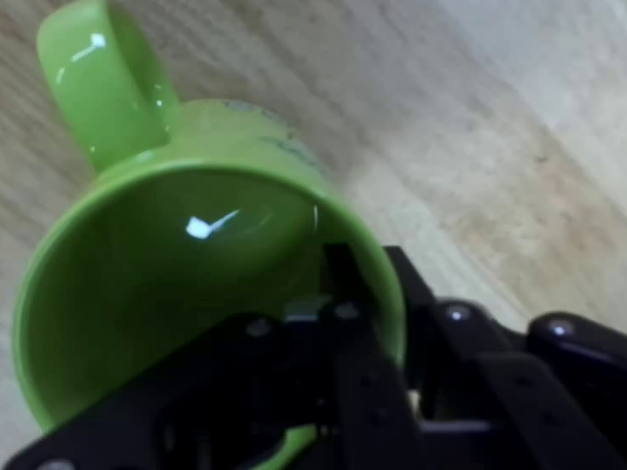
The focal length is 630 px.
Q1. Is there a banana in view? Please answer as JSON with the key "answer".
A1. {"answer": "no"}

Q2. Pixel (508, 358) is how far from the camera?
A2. 10.8 cm

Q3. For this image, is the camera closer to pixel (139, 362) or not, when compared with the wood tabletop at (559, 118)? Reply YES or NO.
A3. YES

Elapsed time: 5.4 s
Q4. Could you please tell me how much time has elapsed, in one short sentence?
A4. The elapsed time is 5.4 seconds.

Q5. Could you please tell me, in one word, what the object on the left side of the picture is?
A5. Mug

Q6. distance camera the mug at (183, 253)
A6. 21.5 cm

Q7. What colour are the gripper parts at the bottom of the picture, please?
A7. Mostly black

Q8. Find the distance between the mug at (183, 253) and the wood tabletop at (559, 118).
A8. 14.8 cm

